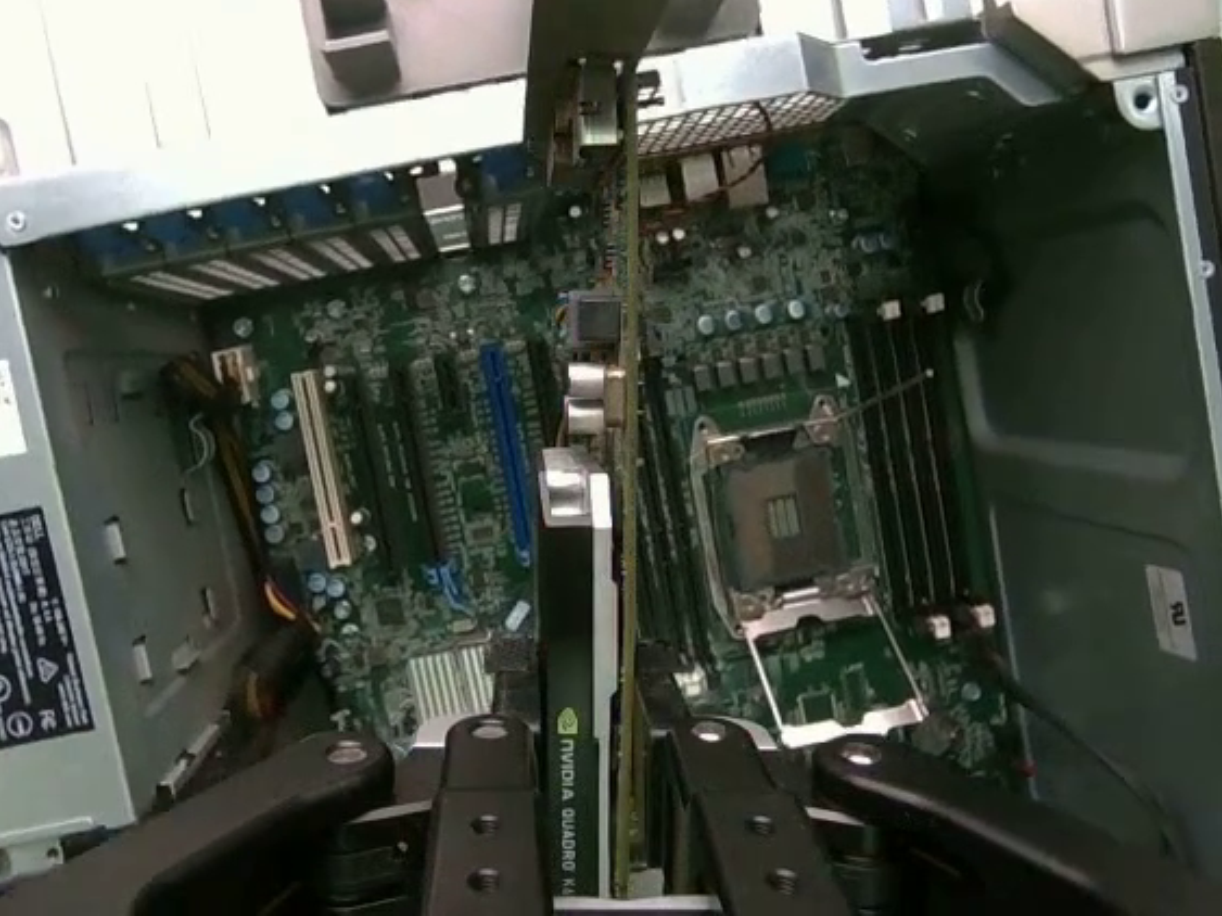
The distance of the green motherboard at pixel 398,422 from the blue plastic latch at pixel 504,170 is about 14.9 cm.
